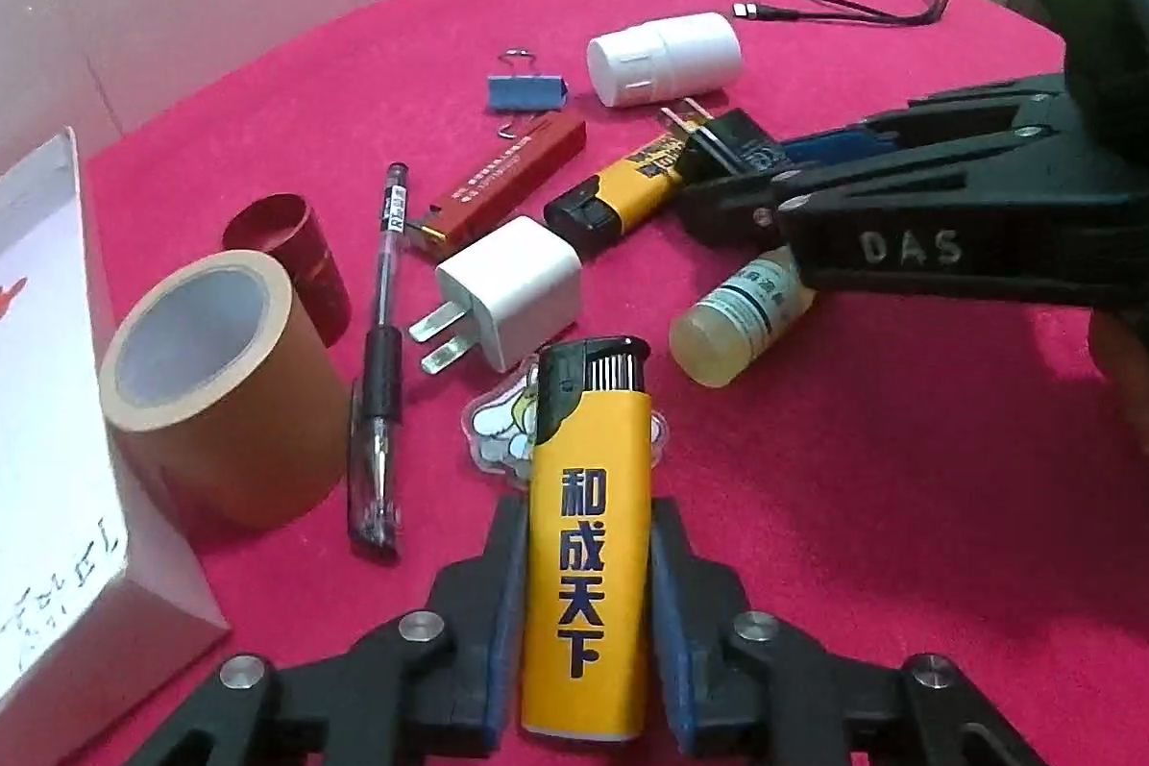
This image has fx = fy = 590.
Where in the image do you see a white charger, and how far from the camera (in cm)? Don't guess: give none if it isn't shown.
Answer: <514, 295>, 13.8 centimetres
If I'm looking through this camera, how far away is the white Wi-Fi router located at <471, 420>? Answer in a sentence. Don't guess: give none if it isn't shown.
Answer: none
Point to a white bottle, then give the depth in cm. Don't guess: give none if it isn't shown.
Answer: <665, 57>, 21.2 centimetres
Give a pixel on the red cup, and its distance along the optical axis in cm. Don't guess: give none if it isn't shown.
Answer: <298, 247>, 13.7 centimetres
